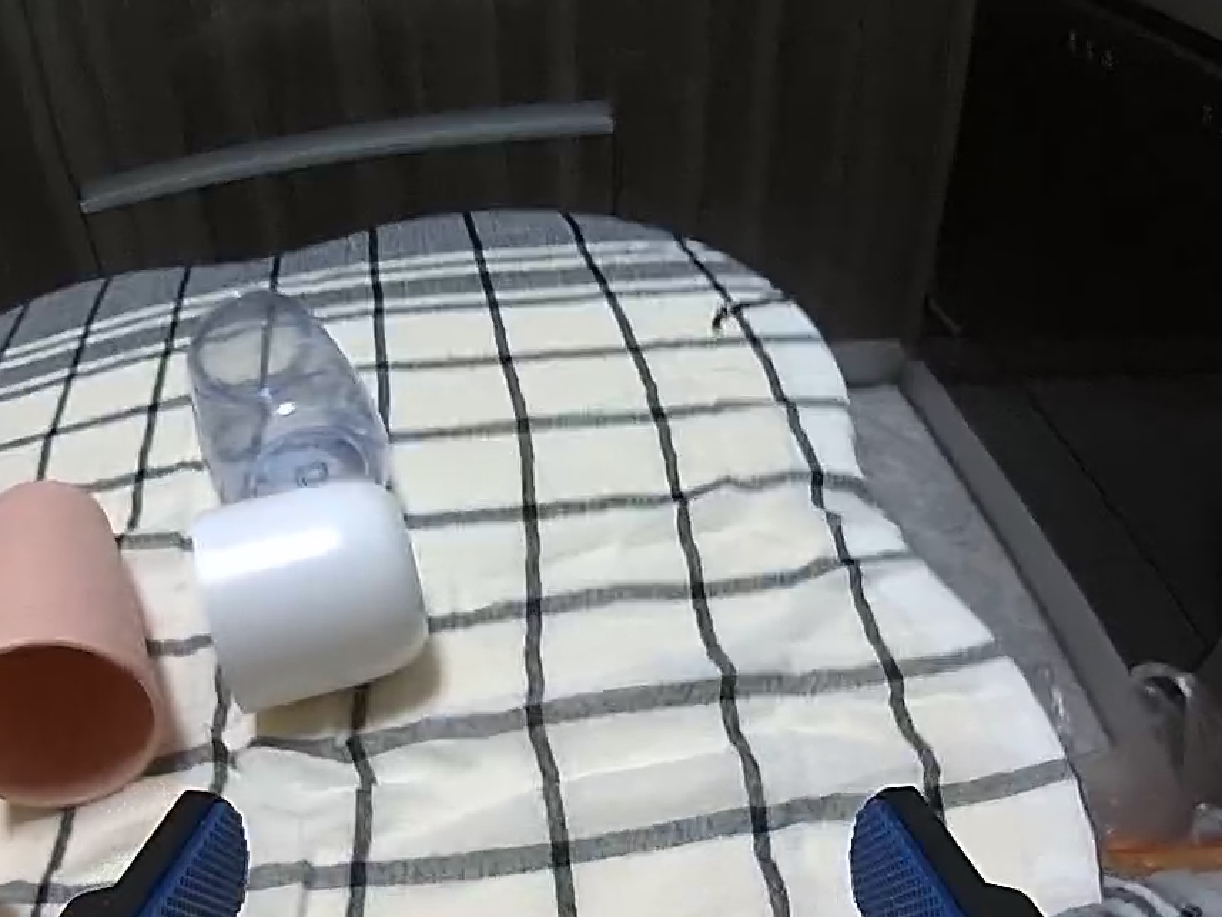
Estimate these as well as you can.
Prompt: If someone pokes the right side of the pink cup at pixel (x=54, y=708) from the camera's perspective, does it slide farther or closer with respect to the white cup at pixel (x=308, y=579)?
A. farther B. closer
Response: A. farther

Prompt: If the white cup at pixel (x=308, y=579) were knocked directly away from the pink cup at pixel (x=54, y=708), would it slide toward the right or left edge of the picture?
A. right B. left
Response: A. right

